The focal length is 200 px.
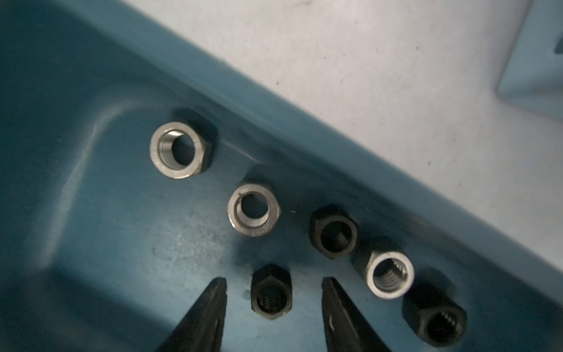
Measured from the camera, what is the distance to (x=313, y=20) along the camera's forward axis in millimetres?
91

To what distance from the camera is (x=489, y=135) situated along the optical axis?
0.323 ft

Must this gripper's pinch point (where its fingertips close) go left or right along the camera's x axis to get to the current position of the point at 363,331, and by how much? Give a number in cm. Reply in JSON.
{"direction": "right", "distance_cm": 2.8}

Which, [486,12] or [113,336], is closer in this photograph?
[486,12]

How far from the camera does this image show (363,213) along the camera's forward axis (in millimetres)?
103

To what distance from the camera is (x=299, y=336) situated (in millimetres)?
113

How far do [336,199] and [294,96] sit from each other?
5.3 centimetres

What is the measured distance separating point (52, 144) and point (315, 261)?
14.3 cm

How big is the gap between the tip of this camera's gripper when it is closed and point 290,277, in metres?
0.014

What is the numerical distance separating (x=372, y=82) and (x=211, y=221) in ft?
0.340

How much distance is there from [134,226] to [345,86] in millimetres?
127

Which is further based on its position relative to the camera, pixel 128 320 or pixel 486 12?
pixel 128 320

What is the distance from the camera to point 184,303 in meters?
0.111

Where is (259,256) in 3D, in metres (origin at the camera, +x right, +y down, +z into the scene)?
(-0.008, 0.040, 0.107)

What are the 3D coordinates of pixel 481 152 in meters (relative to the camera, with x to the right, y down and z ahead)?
(0.105, -0.011, 0.100)

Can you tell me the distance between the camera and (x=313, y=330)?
0.370ft

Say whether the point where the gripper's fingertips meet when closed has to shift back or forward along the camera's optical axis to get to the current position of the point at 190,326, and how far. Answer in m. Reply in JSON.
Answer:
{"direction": "back", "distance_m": 0.029}

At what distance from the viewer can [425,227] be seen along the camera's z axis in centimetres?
10.4

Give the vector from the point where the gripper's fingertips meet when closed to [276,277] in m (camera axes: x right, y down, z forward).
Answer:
(0.001, -0.004, 0.002)

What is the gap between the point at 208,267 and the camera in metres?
0.107

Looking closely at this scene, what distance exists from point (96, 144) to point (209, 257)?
7.8 centimetres

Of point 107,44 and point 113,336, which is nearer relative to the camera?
point 107,44

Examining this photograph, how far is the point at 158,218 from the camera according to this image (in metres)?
0.104

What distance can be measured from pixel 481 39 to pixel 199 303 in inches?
6.53

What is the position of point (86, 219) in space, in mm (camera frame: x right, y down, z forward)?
(-99, 21, 103)
